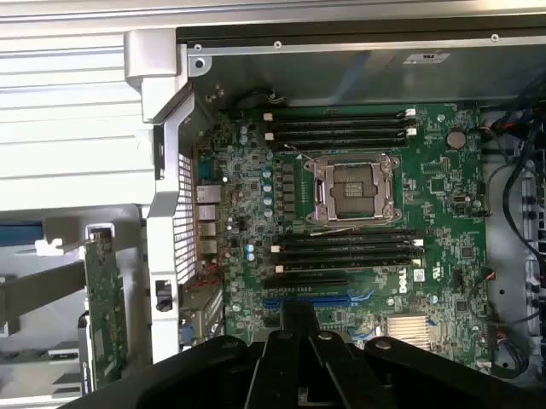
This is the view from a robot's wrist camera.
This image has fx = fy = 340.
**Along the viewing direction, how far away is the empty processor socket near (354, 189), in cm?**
The camera is 35.8 centimeters from the empty processor socket near (354, 189).

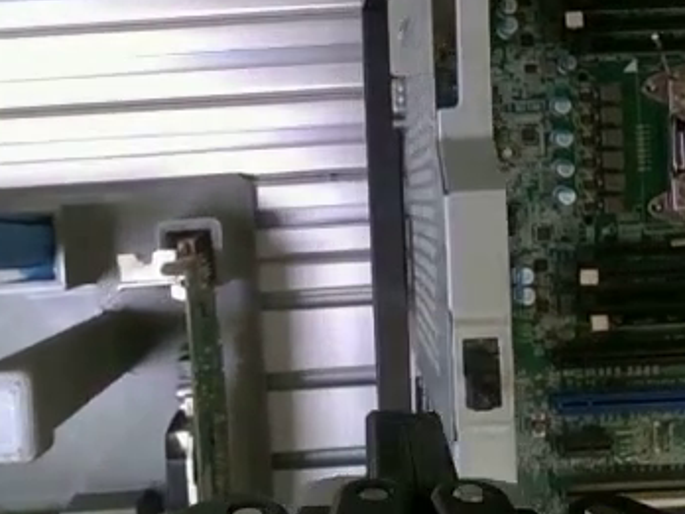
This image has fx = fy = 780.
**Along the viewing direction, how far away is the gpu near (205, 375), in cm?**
The camera is 32.2 centimeters from the gpu near (205, 375).

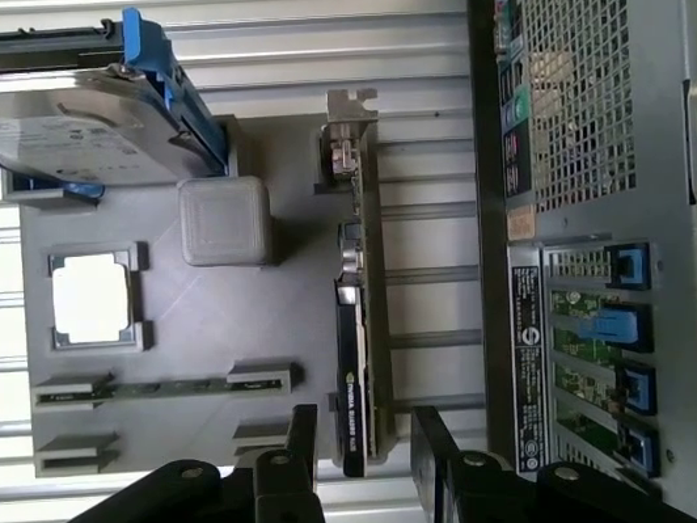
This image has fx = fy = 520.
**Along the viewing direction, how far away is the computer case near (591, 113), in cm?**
The camera is 20.4 centimeters from the computer case near (591, 113).

